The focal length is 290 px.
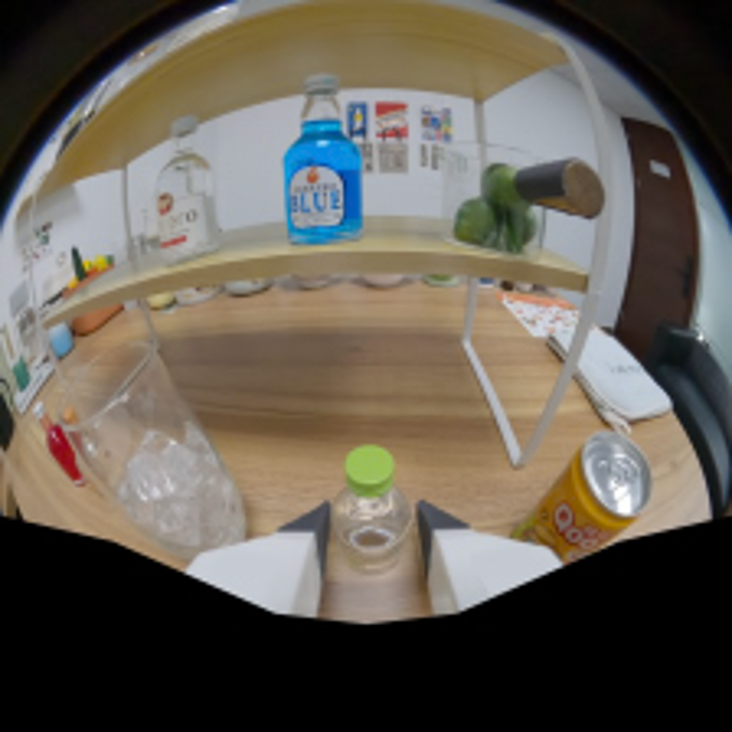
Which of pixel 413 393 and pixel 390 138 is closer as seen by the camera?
pixel 413 393

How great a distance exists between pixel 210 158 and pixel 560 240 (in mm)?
2657

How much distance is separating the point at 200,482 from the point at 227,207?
7.025ft

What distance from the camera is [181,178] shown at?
0.102 meters

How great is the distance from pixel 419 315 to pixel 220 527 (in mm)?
396

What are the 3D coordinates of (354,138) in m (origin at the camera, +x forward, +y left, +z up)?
(1.381, 0.075, 1.470)

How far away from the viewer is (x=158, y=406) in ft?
0.279

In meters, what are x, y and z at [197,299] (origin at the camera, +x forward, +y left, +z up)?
(0.530, 0.366, 0.150)

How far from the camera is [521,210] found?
100 millimetres

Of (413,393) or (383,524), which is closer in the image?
(383,524)

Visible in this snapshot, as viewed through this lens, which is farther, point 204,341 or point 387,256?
point 204,341

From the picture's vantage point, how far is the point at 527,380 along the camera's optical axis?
0.294 metres

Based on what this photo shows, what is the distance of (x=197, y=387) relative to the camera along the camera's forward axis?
294 mm

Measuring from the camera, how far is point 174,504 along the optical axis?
0.090 metres

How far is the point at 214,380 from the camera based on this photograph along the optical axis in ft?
1.000

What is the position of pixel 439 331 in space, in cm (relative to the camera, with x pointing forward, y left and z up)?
(39.1, -10.3, 5.1)

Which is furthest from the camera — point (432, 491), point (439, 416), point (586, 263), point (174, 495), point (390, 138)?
point (586, 263)

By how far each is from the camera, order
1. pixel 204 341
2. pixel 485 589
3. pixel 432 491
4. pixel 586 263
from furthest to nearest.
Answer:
pixel 586 263 > pixel 204 341 > pixel 432 491 > pixel 485 589

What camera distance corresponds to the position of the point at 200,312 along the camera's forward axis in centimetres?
49.3

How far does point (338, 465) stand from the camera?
0.212 metres

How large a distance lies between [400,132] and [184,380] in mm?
1902

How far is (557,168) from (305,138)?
109 millimetres

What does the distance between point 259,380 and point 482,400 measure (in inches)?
9.40
